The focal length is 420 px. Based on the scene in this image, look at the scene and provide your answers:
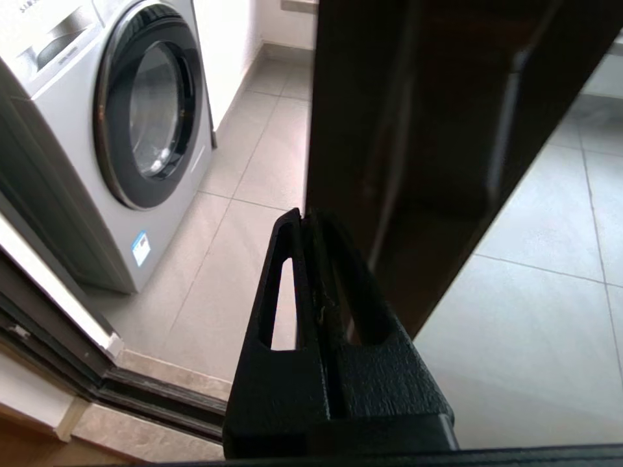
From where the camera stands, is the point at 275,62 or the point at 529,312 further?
the point at 275,62

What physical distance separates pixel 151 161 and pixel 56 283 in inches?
15.94

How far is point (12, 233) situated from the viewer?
660 millimetres

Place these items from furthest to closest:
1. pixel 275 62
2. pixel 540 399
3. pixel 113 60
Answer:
pixel 275 62 → pixel 540 399 → pixel 113 60

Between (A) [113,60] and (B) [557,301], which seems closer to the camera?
(A) [113,60]

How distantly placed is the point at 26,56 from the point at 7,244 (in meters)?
0.312

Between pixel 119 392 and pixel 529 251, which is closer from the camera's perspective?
pixel 119 392

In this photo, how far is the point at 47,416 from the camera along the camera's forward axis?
89.6cm

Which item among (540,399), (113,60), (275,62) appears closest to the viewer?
(113,60)

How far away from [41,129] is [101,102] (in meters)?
0.134

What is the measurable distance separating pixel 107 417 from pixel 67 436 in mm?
99

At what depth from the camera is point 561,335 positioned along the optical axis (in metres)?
1.296

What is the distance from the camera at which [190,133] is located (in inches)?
46.60

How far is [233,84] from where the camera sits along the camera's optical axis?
1616 millimetres

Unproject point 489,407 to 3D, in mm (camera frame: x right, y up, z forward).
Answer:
(474, -470, 1161)

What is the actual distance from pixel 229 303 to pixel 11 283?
63.6cm

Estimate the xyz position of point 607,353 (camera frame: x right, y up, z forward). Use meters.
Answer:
(0.842, -0.346, 1.266)

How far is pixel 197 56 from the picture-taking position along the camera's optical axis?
1126mm

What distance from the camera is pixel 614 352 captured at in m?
1.266

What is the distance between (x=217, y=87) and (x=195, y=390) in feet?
3.331

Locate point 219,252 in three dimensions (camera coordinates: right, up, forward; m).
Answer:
(-0.306, -0.062, 1.326)

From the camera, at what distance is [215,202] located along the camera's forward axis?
1.440 m

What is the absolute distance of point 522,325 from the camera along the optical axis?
1306 mm
